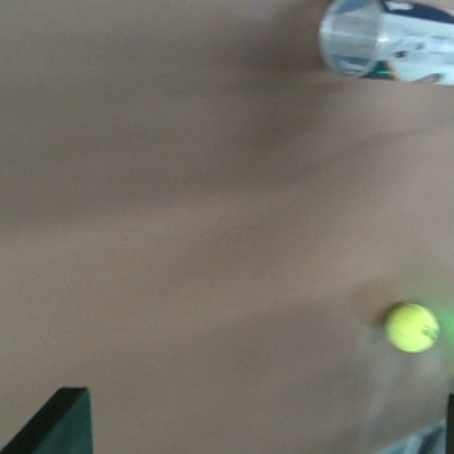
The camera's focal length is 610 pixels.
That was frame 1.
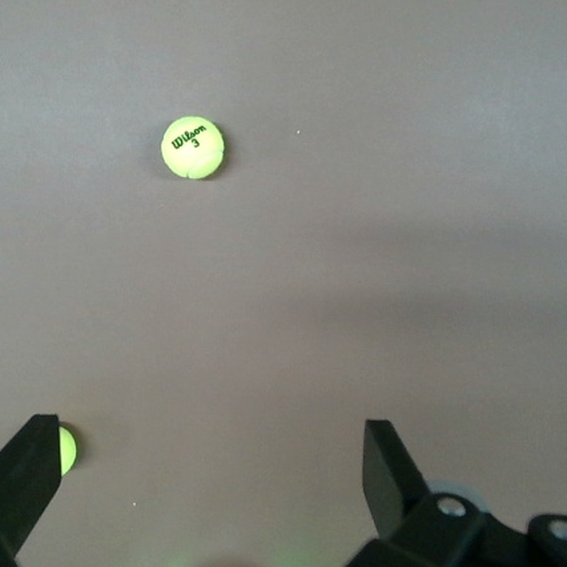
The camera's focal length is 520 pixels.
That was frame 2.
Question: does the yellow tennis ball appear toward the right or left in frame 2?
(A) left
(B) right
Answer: A

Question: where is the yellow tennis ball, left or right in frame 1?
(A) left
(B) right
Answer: B

